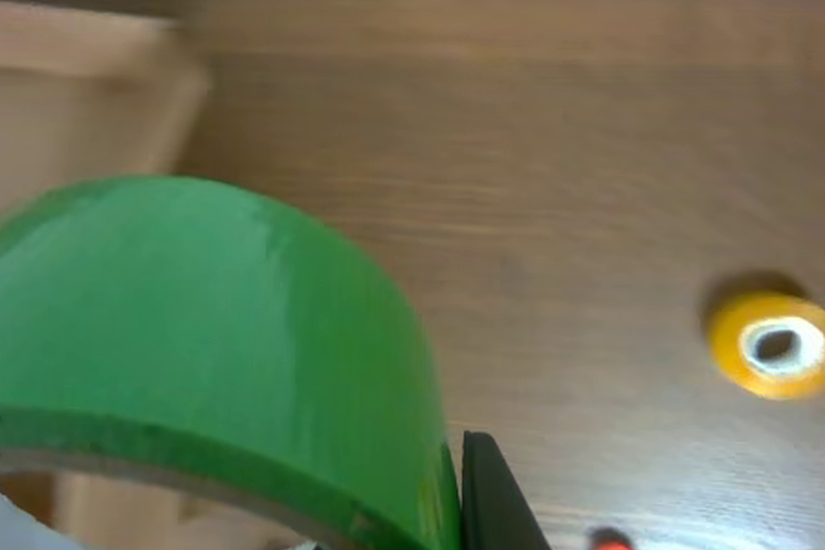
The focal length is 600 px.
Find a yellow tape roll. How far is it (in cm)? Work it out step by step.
Position in the image: (778, 341)
Opposite edges: (766, 397), (786, 296)
Apparent span = √((786 − 766)² + (397 − 296)²) = 103 px
Actual span ≈ 5.3 cm
Distance from the camera = focal length × actual span ÷ apparent span = 600 × 5.3 ÷ 103 = 30.9 cm
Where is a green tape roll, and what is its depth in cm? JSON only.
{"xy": [191, 400], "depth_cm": 5.9}
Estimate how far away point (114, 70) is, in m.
0.321
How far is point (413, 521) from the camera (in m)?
0.065
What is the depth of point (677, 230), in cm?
32.2
